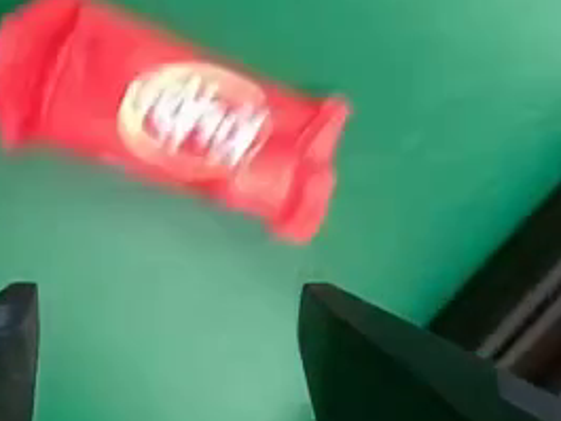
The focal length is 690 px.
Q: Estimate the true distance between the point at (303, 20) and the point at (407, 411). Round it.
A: They're about 5 in apart.
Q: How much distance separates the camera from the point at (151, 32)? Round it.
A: It's roughly 6 in from the lens.
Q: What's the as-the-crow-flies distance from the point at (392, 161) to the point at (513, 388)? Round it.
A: Looks like 6 in.
